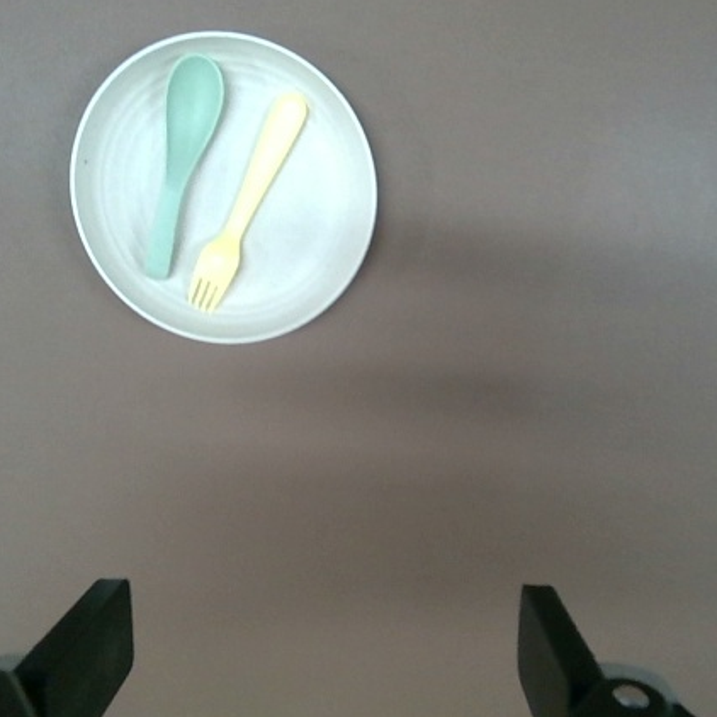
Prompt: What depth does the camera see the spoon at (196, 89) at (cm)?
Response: 42.3

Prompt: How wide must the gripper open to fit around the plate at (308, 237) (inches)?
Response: 8.0

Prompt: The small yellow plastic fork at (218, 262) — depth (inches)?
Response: 18.1

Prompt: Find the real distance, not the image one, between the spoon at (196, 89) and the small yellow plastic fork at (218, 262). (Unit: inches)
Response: 4.4

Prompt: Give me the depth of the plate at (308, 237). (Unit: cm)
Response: 46.9

